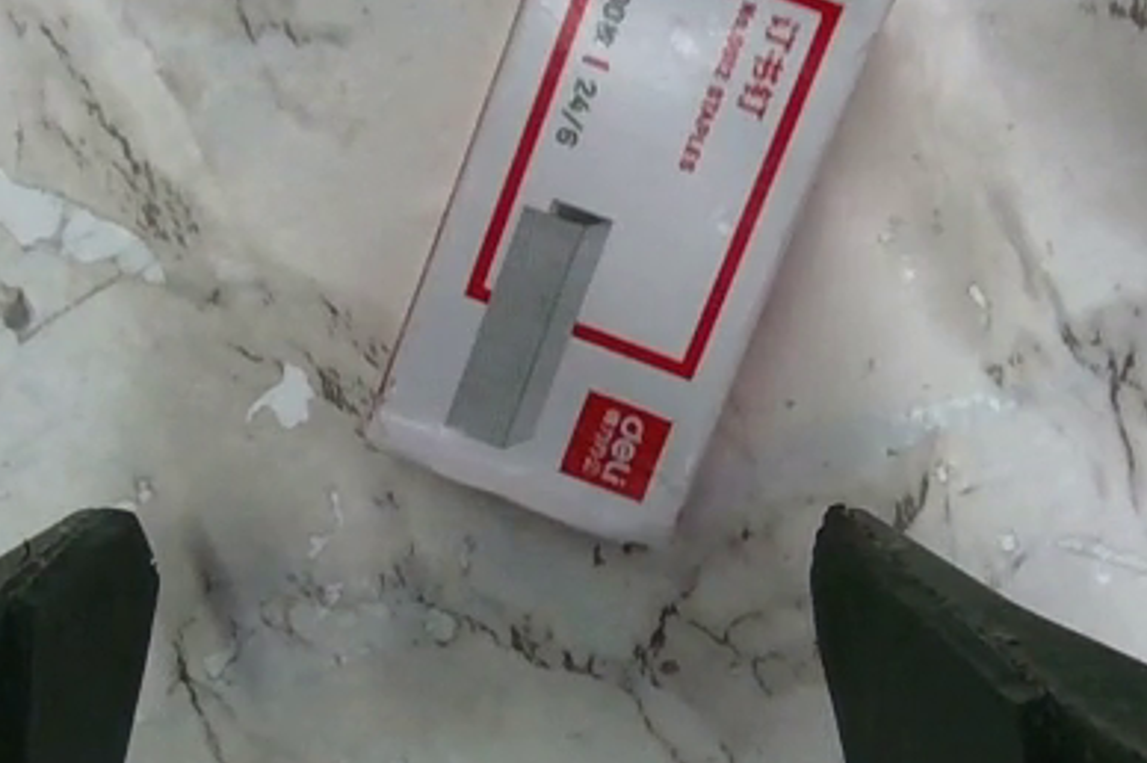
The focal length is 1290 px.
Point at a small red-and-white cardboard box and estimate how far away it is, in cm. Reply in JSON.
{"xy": [702, 16], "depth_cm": 13.5}
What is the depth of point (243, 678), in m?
0.17
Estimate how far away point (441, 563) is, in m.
0.17
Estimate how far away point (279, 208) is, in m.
0.16
